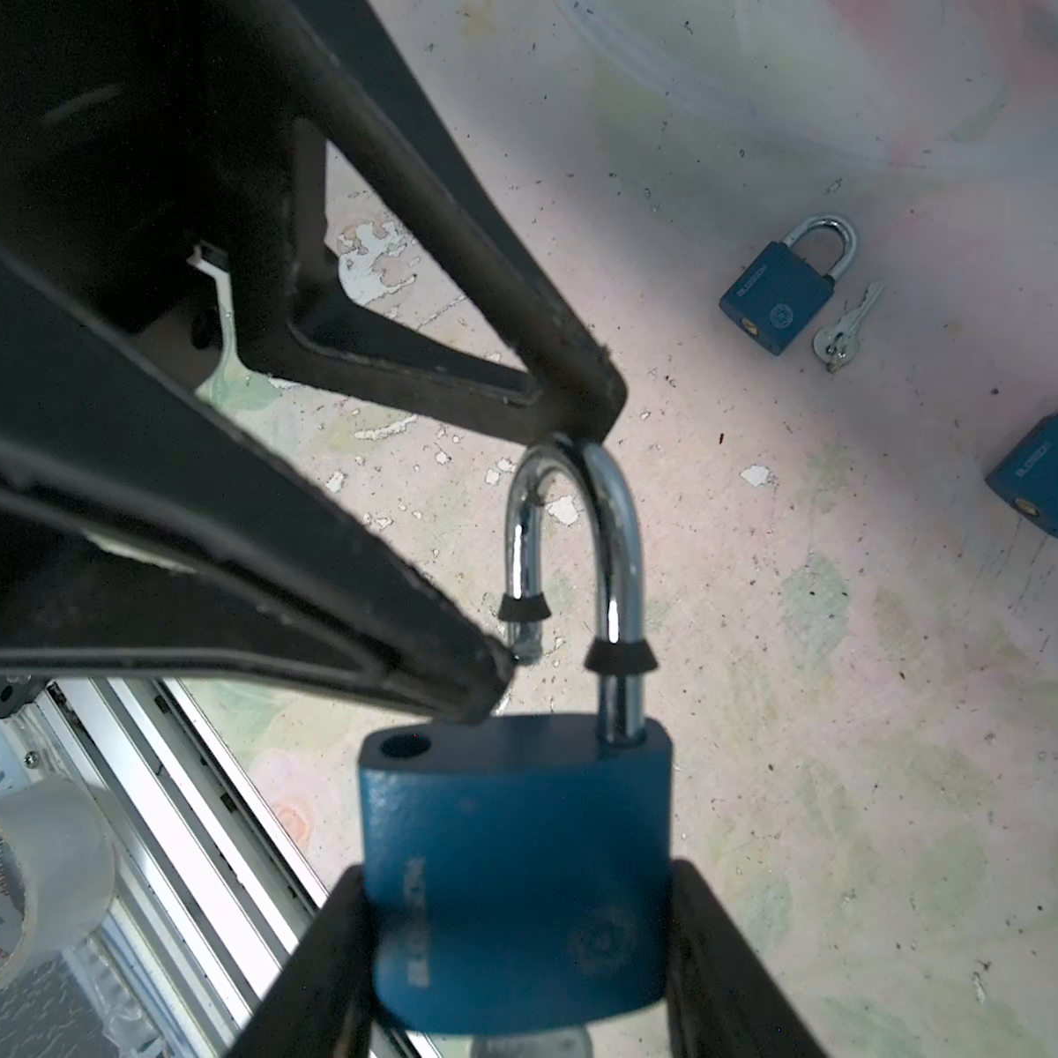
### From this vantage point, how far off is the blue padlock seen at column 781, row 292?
28.0 cm

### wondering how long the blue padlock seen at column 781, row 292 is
7.0 cm

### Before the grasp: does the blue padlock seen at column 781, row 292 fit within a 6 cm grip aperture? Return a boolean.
True

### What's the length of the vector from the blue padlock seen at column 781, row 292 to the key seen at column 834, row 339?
3.4 cm

